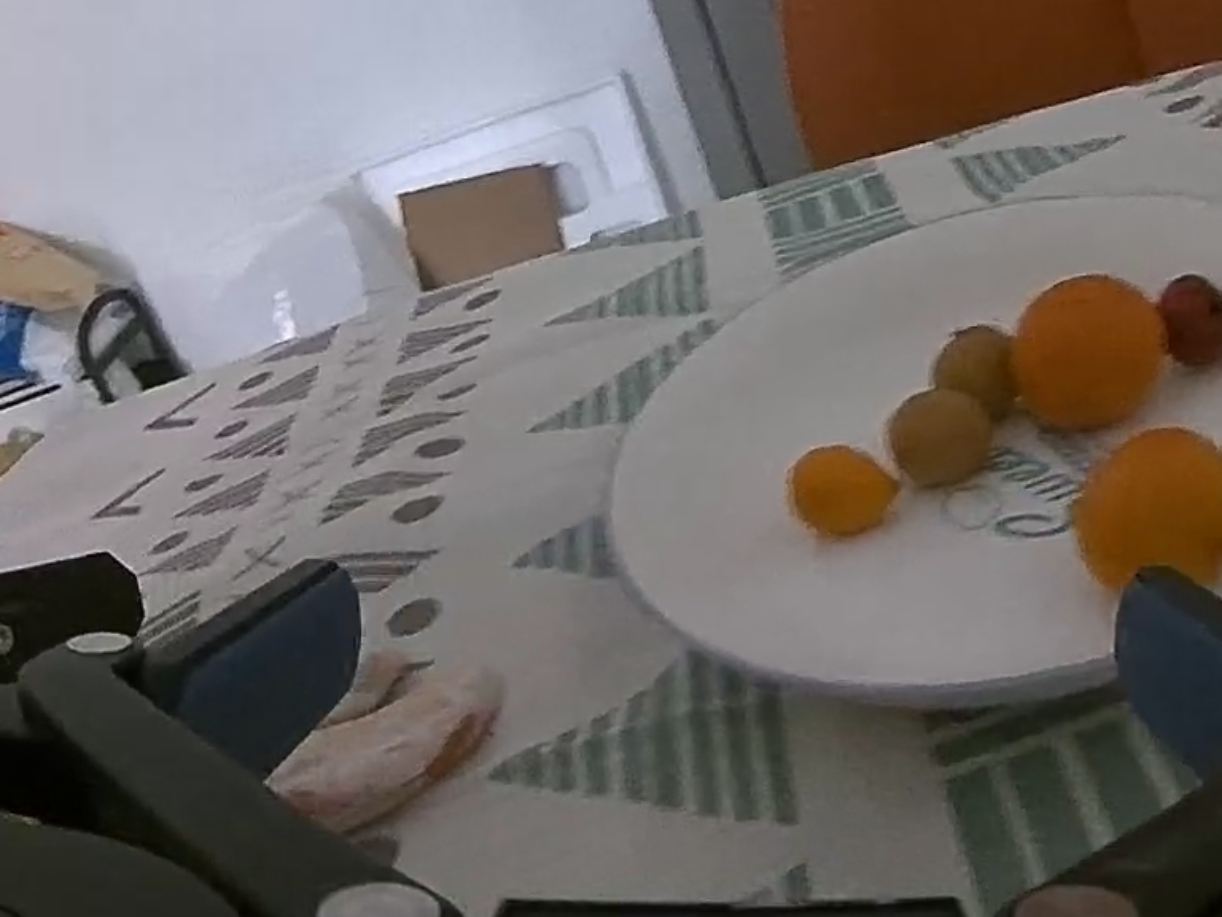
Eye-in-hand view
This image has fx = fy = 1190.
Question: Is the small mandarin near (842, 491) more than 4.3 centimetres wide, edge to edge? Write 1 for yes and 0 for no.
Answer: 0

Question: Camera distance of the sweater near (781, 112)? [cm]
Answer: not in this picture

